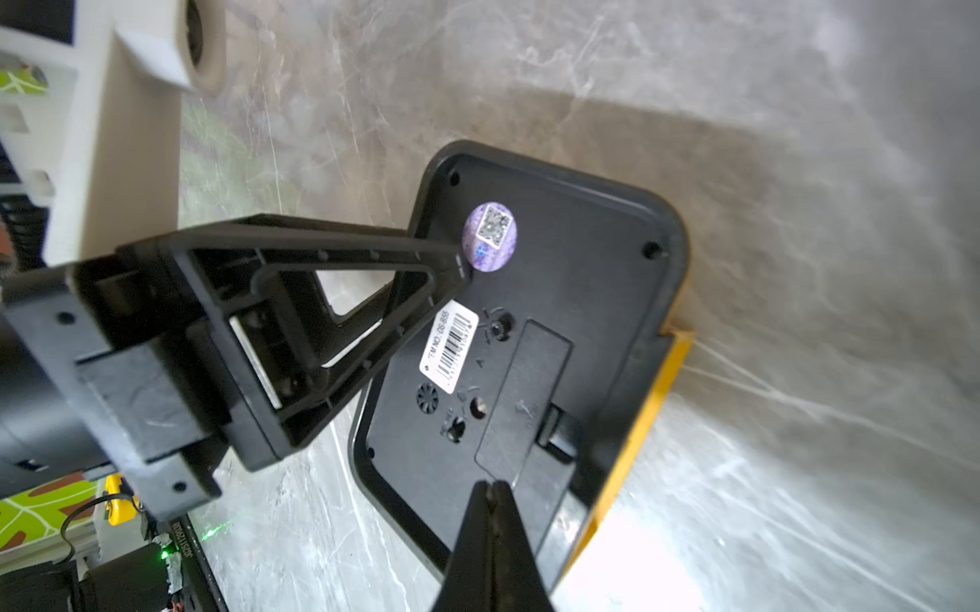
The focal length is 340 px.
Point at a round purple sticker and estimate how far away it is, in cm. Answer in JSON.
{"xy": [491, 226], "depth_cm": 11.9}
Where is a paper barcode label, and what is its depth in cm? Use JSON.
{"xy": [454, 324], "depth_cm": 12.7}
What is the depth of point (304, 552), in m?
0.254
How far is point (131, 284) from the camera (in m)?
0.084
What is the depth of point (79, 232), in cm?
8.4
